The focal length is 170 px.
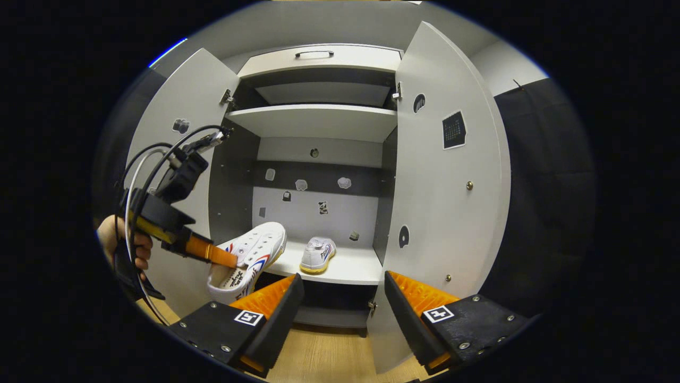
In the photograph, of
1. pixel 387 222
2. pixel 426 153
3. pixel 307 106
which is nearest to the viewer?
pixel 426 153

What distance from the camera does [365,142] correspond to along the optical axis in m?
0.61

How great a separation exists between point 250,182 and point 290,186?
0.553ft

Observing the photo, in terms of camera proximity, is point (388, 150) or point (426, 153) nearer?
point (426, 153)

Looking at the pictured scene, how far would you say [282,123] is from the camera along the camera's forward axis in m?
0.46

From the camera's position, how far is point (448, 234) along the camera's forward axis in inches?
5.68

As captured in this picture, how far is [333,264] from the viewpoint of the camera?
442 mm

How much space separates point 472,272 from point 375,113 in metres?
0.41

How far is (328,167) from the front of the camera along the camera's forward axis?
61.8cm

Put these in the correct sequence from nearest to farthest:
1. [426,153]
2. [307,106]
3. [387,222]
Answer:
[426,153]
[307,106]
[387,222]

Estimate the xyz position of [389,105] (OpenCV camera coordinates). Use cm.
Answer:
(15.9, -34.0, 47.0)

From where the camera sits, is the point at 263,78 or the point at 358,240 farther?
the point at 358,240

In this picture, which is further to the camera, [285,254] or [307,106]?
[285,254]

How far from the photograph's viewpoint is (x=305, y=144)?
614 mm

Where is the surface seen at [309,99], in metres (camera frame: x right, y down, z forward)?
(-0.131, -0.447, 0.583)

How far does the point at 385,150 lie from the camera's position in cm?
56.0

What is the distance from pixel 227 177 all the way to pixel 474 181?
592 mm

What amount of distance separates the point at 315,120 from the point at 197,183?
38.5cm

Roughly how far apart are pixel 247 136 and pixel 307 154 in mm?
246

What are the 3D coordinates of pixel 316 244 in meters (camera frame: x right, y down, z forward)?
(-0.069, 0.159, 0.461)

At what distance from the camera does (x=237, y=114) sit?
0.37 m

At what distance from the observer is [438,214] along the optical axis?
172mm

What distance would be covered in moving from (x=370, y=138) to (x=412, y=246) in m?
0.47
